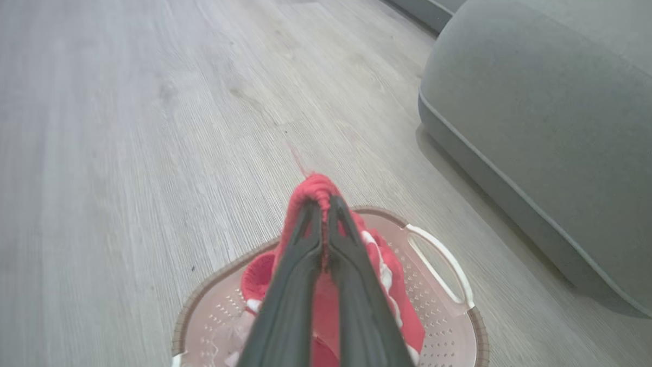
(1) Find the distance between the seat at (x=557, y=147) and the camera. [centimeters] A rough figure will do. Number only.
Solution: 38
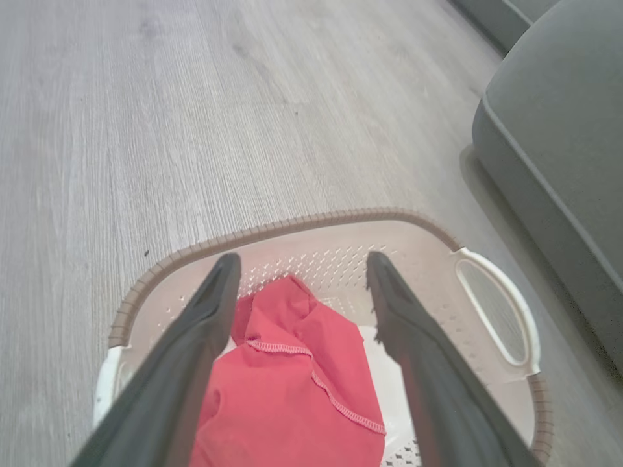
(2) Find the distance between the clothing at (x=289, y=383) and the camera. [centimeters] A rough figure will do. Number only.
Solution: 26
